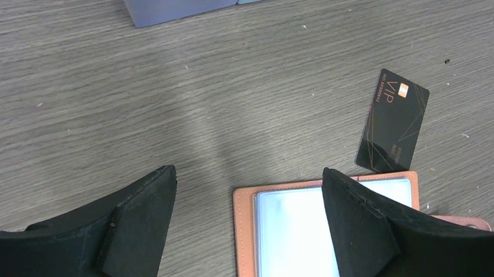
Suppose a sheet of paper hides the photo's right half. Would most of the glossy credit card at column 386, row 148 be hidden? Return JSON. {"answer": "yes"}
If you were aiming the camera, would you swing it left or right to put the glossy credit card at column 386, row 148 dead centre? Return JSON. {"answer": "right"}
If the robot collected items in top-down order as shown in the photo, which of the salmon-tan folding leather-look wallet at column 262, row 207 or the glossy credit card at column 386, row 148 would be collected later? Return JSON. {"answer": "the salmon-tan folding leather-look wallet"}
